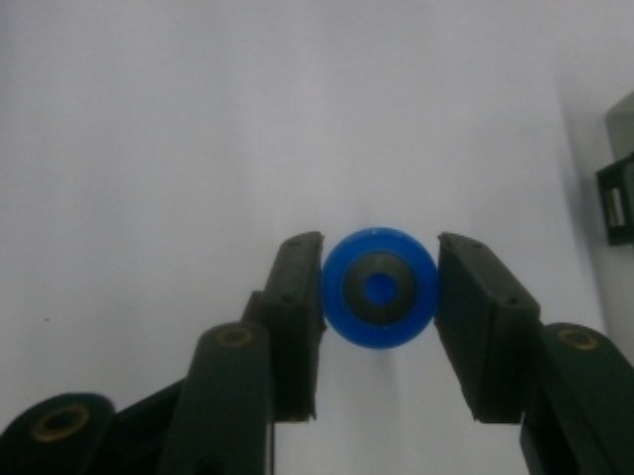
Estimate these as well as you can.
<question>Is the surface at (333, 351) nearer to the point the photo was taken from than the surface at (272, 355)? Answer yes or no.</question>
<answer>No</answer>
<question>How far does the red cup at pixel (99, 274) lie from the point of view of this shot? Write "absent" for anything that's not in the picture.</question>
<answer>absent</answer>
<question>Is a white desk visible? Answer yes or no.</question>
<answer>Yes</answer>
